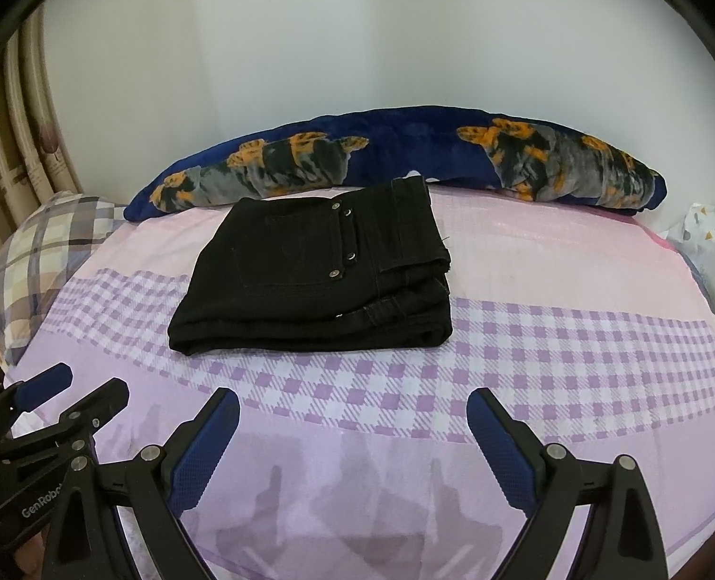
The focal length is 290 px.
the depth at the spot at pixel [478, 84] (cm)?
40.2 cm.
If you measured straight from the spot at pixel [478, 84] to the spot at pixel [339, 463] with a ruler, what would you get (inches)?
23.3 in.
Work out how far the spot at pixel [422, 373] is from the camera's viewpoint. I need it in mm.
213 mm.
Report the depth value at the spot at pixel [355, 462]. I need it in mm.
169 mm.
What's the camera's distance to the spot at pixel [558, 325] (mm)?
231 mm.
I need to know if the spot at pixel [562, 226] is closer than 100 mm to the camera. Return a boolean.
False
